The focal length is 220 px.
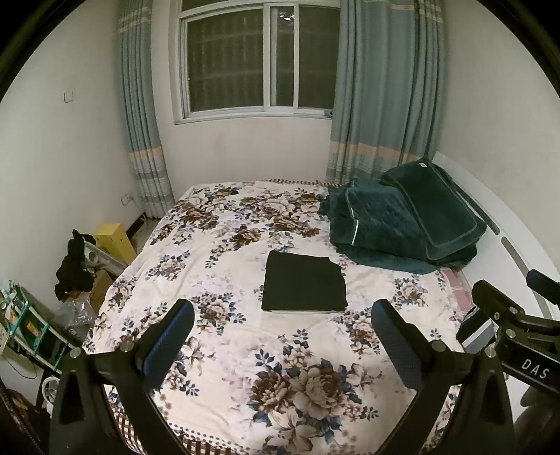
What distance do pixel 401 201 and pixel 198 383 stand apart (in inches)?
49.57

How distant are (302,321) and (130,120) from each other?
225.5cm

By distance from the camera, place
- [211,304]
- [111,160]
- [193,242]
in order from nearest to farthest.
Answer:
[211,304], [193,242], [111,160]

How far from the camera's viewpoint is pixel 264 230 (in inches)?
44.25

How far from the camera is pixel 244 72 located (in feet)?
5.01

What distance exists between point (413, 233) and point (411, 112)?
109.9 cm

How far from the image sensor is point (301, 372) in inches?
24.80

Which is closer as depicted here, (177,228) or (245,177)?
(177,228)

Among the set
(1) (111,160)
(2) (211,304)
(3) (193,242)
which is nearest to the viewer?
(2) (211,304)

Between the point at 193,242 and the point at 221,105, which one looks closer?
the point at 193,242

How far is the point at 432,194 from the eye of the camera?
1.04 metres

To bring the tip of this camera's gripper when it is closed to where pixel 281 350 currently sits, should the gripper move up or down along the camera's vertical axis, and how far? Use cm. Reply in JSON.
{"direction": "down", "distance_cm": 35.3}

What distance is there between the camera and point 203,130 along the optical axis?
1.74 metres

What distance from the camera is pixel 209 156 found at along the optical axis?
189.4 cm

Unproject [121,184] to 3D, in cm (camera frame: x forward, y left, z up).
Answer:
(178.2, 171.3, 56.6)

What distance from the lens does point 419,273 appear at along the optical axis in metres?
0.97

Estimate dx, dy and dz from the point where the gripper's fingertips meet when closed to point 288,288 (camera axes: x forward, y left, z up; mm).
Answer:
(731, -22, -168)

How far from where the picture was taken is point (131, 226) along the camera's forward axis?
6.619ft

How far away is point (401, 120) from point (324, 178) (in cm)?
86.4

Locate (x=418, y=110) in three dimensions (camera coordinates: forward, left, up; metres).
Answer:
(1.264, -1.099, 1.034)

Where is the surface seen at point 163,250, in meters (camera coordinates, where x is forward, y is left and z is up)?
(0.999, 0.615, -0.065)

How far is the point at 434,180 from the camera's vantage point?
1079 mm

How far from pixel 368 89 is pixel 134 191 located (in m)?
2.54

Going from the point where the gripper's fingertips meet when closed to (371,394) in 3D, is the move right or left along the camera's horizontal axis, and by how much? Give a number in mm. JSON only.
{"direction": "right", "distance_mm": 313}

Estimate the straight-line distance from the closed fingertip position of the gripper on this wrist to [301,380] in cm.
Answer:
65.6

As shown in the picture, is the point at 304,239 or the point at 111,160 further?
the point at 111,160

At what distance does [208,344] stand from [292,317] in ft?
1.06
